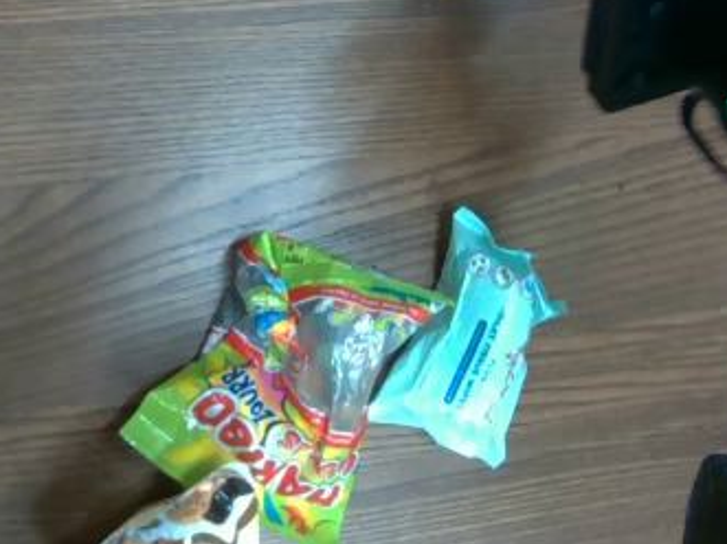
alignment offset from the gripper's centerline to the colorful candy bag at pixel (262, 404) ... Left 2.1 cm / down 16.5 cm.
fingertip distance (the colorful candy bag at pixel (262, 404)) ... 27.8 cm.
